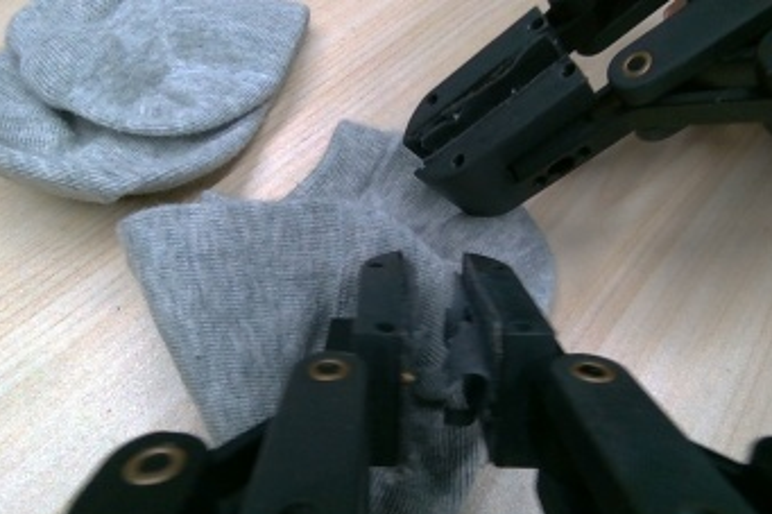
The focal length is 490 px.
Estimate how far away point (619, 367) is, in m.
0.07
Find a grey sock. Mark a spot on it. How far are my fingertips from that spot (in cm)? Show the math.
Where the fingertips would meet: pixel (435, 280), depth ≈ 11.2 cm
Grey sock: pixel (159, 66), depth ≈ 13.8 cm
Ahead = object depth - fingertip depth = 13.8 - 11.2 = 2.6 cm
Right of the fingertips ≈ -7.6 cm
Down from the fingertips ≈ -6.0 cm
Distance = √(ahead² + right² + down²) = √(2.6² + (-7.6)² + (-6.0)²) = 10.0 cm
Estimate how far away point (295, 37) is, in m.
0.14
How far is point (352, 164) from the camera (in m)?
0.12
